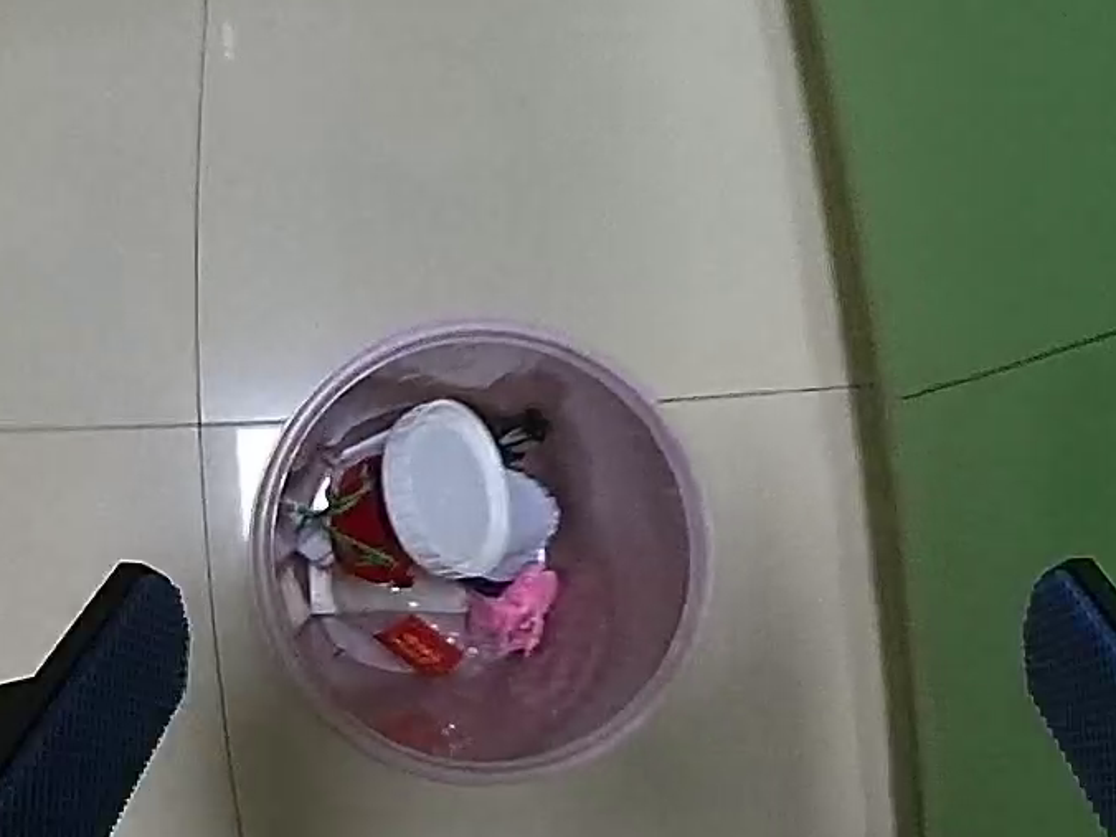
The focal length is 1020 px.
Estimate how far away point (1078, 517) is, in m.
0.517
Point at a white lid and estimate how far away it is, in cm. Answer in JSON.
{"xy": [446, 471], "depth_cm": 55.7}
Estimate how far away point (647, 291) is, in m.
0.720
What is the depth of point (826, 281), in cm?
76.8
